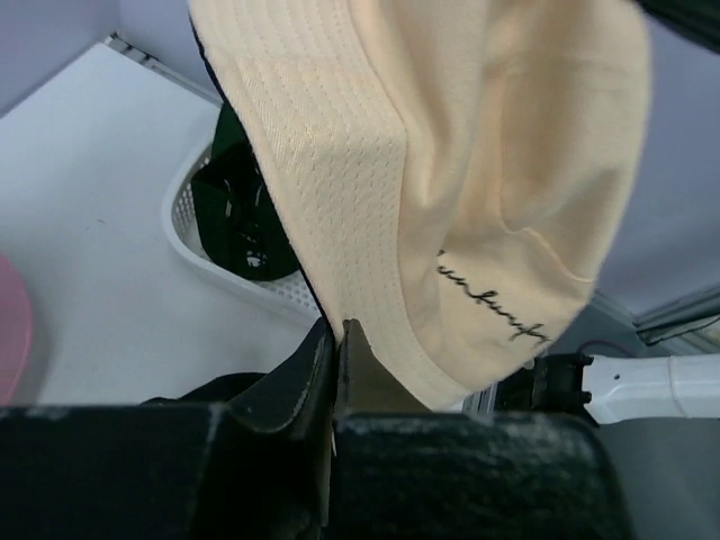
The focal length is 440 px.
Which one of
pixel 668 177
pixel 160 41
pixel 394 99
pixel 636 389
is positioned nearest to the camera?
pixel 394 99

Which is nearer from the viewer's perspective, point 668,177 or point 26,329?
point 26,329

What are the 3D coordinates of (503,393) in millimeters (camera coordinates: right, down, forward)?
(209, 170, 633)

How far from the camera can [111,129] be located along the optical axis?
1.939 feet

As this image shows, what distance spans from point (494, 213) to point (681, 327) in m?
0.77

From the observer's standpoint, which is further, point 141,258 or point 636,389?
point 141,258

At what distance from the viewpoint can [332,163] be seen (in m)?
0.13

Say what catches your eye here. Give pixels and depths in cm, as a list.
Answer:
- dark green hat (241, 215): 56.7 cm

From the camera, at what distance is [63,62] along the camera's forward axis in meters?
0.60

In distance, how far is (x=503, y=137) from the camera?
0.17 metres

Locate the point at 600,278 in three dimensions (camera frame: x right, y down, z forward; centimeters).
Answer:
(43.5, 0.6, 78.8)

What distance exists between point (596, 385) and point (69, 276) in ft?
1.99

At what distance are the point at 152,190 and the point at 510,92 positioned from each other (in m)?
0.52

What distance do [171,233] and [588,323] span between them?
688 mm

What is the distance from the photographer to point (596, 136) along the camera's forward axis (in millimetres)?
158

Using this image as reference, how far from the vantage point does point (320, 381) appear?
0.301 ft

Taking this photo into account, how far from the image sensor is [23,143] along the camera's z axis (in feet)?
1.76

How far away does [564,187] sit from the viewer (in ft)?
0.54
